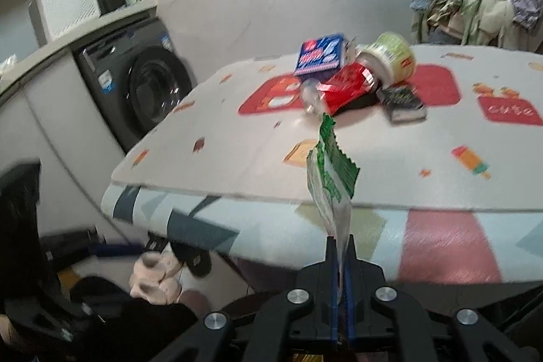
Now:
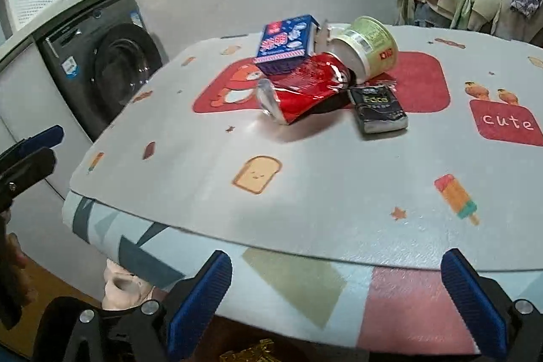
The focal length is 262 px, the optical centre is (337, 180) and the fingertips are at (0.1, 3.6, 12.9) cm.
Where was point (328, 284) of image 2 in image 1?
[371, 225]
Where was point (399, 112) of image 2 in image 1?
[420, 105]
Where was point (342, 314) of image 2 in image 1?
[384, 247]
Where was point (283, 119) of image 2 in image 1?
[325, 112]
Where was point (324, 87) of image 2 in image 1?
[358, 88]
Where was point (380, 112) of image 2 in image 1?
[404, 105]
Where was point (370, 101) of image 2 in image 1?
[395, 98]
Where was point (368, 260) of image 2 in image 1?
[403, 206]
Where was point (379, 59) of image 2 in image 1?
[400, 67]
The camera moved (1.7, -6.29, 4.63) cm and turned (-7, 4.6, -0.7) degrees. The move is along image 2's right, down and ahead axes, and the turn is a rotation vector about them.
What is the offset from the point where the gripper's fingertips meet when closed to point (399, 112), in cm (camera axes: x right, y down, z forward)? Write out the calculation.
Match in image 1: (420, 105)
Lens distortion: too large to triangulate
Depth ~ 25.6 cm
Right of the camera ~ 6.4 cm
Down from the camera ~ -6.9 cm
Offset = (right, down, depth) - fingertips = (6.4, -6.9, 25.6) - (0.1, 3.6, 12.9) = (6.3, -10.5, 12.7) cm
Between the fingers? no
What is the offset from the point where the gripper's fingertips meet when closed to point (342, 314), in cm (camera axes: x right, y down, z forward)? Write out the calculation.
Match in image 1: (384, 247)
Lens distortion: too large to triangulate
Depth ~ 16.4 cm
Right of the camera ~ 0.4 cm
Down from the camera ~ 9.3 cm
Offset = (right, down, depth) - fingertips = (0.4, 9.3, 16.4) - (0.1, 3.6, 12.9) = (0.3, 5.7, 3.5) cm
Between the fingers? no
